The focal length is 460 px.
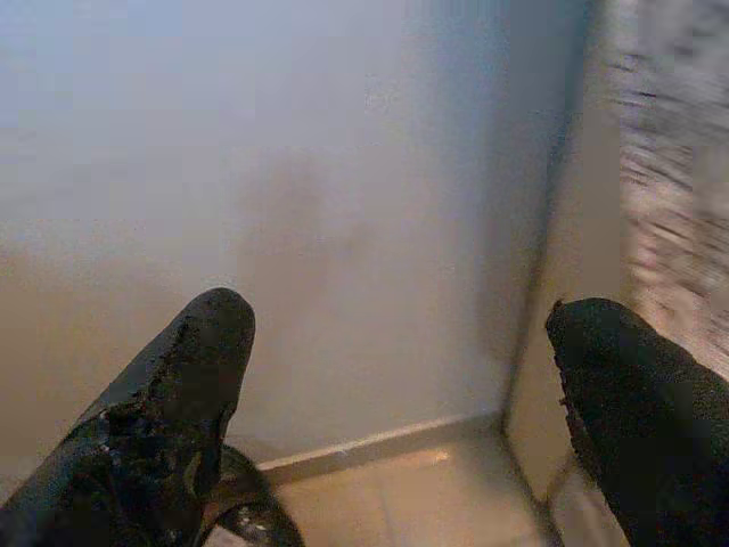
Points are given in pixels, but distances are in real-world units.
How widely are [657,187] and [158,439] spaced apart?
0.223m

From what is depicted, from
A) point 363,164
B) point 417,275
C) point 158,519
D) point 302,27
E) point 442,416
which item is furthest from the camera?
point 442,416

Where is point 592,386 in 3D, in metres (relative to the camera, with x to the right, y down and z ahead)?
(0.042, 0.022, 0.085)

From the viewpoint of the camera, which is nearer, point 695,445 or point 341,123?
point 695,445

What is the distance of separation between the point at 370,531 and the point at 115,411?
0.851m

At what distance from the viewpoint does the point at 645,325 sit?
0.084 meters

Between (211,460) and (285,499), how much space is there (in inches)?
34.49

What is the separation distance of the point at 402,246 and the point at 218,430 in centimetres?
37.3

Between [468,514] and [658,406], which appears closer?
[658,406]

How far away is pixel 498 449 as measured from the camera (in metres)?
0.834

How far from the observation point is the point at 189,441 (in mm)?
66

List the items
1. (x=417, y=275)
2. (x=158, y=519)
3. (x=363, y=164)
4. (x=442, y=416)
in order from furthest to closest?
(x=442, y=416), (x=417, y=275), (x=363, y=164), (x=158, y=519)

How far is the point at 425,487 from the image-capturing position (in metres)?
0.819

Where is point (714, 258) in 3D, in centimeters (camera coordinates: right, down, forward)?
(15.8, -0.6, 20.6)

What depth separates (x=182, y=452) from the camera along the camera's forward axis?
0.213 feet

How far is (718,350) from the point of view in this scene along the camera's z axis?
226 mm

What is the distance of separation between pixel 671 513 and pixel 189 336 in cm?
7.7

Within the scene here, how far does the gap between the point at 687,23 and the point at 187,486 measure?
212 millimetres

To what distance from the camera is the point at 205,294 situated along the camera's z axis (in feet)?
0.313

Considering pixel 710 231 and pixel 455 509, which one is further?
pixel 455 509

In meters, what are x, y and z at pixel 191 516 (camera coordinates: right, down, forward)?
(-0.024, 0.035, 0.066)

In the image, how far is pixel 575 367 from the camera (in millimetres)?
91

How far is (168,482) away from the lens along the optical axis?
62mm
